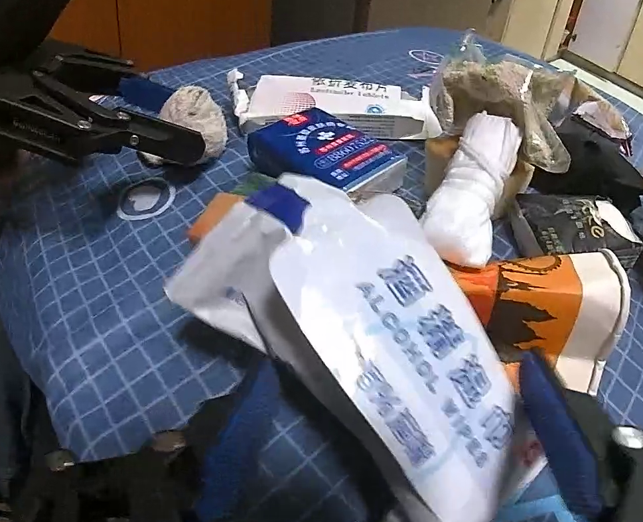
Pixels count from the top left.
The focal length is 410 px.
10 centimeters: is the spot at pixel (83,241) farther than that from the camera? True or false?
true

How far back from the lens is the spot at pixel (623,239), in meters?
Roughly 0.160 meters from the viewpoint.

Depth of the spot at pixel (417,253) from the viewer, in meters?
Around 0.107 meters.

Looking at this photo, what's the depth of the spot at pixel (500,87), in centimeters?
It's about 16.2 centimeters away.

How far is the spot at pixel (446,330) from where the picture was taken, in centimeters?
The depth is 9.8 centimeters.

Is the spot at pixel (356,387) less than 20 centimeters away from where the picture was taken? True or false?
true

